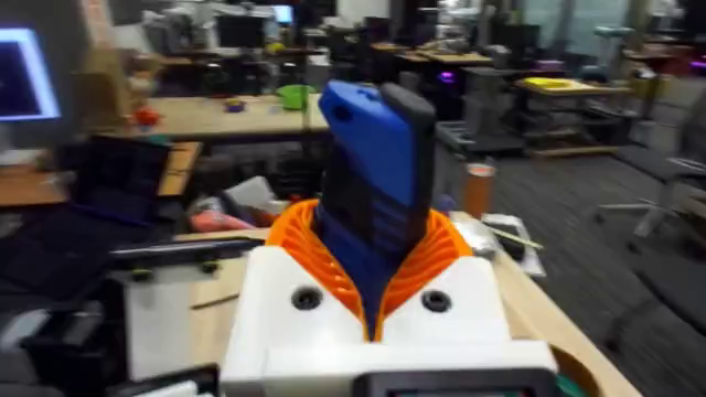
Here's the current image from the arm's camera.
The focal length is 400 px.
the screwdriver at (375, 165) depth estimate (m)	0.16
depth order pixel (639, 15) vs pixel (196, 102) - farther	pixel (639, 15)
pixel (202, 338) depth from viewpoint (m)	0.70
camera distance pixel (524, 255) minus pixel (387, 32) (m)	-5.05
